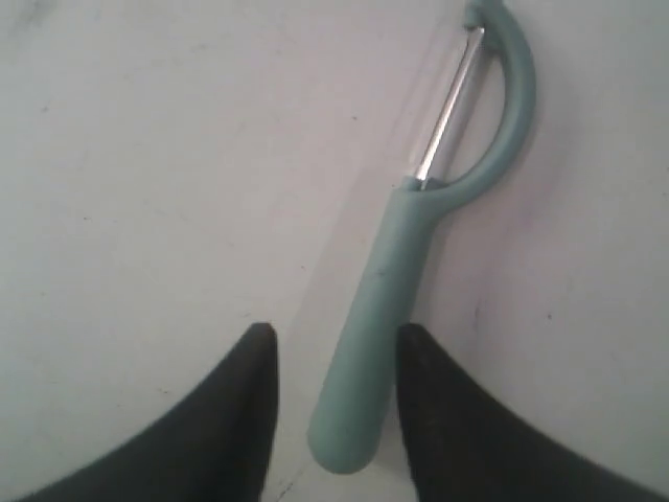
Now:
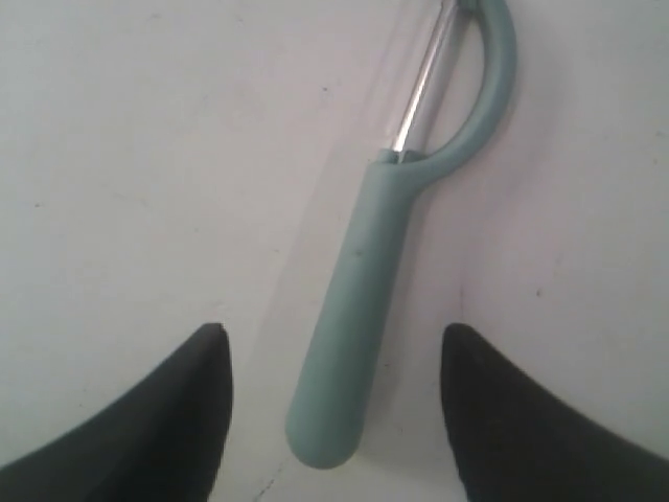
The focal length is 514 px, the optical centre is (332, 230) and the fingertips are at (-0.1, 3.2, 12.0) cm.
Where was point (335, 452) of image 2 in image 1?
[353, 458]
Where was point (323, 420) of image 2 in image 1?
[343, 428]
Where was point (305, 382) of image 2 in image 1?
[328, 391]
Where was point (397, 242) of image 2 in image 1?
[418, 264]
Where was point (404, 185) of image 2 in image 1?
[425, 211]
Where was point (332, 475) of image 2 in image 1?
[348, 480]
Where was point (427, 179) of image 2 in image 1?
[447, 206]
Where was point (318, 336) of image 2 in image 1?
[341, 349]
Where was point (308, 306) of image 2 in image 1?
[331, 321]
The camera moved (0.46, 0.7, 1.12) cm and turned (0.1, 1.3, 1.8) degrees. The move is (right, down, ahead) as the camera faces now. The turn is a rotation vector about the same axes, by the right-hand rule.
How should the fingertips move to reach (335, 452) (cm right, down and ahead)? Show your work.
Same point in image 1: (353, 458)
Lens distortion: small
Corrected for the turn = (353, 458) rotated by (-0.1, -1.3, -1.8) degrees = (349, 458)
Shift in x = 349 − 335 = 14 px
Pixels from centre = 349 − 332 = 17 px
Depth = (focal length × move right − pixels from centre × move ahead) ÷ shift = (514 × 0.46 − 17 × 1.12) ÷ 14 = (236.44 − 19.04) ÷ 14 = 217.4 ÷ 14 = 15.5 cm
Right of the camera = (x − centre x) × depth ÷ focal length = (335 − 332) × 15.5 ÷ 514 = 0.1 cm
Down from the camera = (y − centre y) × depth ÷ focal length = (452 − 230) × 15.5 ÷ 514 = 6.7 cm
From the fingertips = (right, down, depth) − fingertips = (0.1, 6.7, 15.5) − (-0.1, 3.2, 12.0) = (0.2, 3.5, 3.5) cm
If I closed now, would that point be between the fingertips? no
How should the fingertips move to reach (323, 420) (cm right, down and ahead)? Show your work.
Same point in image 1: (343, 428)
Lens distortion: small
Corrected for the turn = (343, 428) rotated by (-0.1, -1.3, -1.8) degrees = (338, 429)
Shift in x = 338 − 323 = 15 px
Pixels from centre = 338 − 332 = 6 px
Depth = (focal length × move right − pixels from centre × move ahead) ÷ shift = (514 × 0.46 − 6 × 1.12) ÷ 15 = (236.44 − 6.72) ÷ 15 = 229.72 ÷ 15 = 15.3 cm
Right of the camera = (x − centre x) × depth ÷ focal length = (323 − 332) × 15.3 ÷ 514 = -0.3 cm
Down from the camera = (y − centre y) × depth ÷ focal length = (420 − 230) × 15.3 ÷ 514 = 5.7 cm
From the fingertips = (right, down, depth) − fingertips = (-0.3, 5.7, 15.3) − (-0.1, 3.2, 12.0) = (-0.2, 2.5, 3.3) cm
If I closed now, would that point be between the fingertips? no
